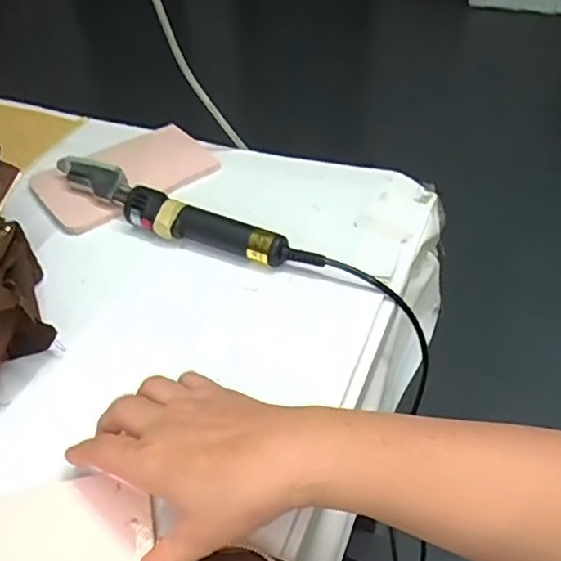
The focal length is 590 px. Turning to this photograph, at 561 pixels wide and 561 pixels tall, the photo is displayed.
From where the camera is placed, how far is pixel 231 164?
0.643 m

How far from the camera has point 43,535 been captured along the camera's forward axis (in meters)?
0.356

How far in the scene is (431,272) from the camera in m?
0.664

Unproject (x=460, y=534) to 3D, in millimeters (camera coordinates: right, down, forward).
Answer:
(94, 133, 310)

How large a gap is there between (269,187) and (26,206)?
250 millimetres

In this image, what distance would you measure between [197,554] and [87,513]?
0.088 meters

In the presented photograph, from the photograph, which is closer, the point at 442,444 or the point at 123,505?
the point at 442,444

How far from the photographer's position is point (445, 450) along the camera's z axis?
12.14 inches

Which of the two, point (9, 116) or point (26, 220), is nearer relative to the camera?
point (26, 220)

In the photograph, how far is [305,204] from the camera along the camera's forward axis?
0.597m

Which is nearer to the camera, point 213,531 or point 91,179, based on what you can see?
point 213,531

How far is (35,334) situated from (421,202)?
1.259 ft

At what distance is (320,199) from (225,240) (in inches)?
4.72

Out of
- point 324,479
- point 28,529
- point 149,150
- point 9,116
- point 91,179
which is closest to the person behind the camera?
point 324,479

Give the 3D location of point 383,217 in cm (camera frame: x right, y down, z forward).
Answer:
(10.0, -6.2, 57.6)

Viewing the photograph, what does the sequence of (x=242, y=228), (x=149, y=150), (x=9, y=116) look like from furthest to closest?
(x=9, y=116)
(x=149, y=150)
(x=242, y=228)

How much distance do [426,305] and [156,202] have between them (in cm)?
34.0

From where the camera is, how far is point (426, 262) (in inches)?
25.93

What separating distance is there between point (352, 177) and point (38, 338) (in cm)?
34.7

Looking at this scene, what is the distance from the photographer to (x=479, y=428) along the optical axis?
1.092 ft

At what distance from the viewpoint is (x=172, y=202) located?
554 mm

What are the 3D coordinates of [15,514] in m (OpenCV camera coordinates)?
(-0.163, 0.144, 0.365)

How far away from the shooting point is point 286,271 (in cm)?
52.0
